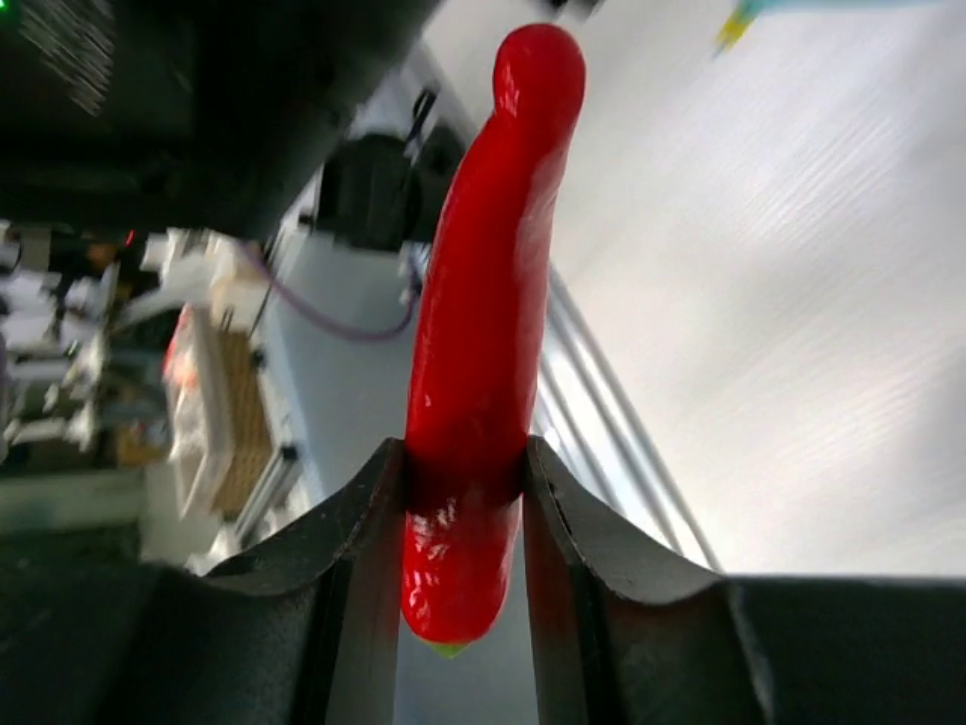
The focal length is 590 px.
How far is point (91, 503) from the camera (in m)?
3.979
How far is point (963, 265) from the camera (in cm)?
24.9
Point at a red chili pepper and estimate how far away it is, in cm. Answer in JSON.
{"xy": [485, 298], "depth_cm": 12.1}
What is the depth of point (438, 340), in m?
0.125
